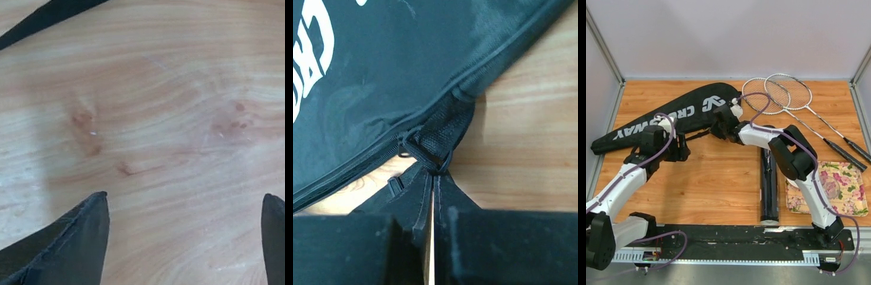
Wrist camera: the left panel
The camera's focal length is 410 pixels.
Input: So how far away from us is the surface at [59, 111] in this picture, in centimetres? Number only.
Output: 22.9
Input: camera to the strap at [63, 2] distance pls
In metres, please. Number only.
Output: 0.228
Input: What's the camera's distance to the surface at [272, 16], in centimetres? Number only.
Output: 24.6
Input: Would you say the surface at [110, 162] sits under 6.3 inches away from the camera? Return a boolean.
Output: False
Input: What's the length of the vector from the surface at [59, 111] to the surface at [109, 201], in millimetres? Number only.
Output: 56
